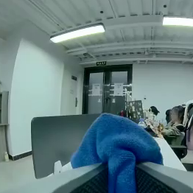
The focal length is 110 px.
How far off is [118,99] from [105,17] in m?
2.526

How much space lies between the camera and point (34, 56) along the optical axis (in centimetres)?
241.4

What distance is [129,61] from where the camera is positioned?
12.336ft

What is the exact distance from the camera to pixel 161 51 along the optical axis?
291.1cm

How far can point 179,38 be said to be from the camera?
86.14 inches

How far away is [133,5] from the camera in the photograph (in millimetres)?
1690

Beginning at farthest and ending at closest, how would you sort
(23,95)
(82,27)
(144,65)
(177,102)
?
(144,65) → (177,102) → (23,95) → (82,27)

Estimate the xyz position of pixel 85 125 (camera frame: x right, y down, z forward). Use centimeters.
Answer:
(-7.3, 17.7, 67.4)

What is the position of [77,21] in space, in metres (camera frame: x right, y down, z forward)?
(-0.459, -1.666, 2.284)

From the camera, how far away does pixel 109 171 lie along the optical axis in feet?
0.257

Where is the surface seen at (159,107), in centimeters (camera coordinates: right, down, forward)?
(196.3, 31.1, 311.7)

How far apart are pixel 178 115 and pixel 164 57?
230.9 centimetres

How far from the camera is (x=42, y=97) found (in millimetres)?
2625

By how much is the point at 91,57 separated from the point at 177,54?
2877mm

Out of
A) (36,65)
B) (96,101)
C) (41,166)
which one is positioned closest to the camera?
(41,166)

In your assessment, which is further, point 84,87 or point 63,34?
point 84,87

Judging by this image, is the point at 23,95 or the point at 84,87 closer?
the point at 23,95

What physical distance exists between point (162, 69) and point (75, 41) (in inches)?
110.88

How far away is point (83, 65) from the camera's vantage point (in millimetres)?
4405

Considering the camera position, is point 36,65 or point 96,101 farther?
point 96,101

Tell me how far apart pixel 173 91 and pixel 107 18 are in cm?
278.1

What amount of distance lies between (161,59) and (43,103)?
347.4cm

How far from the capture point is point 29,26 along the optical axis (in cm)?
222.4
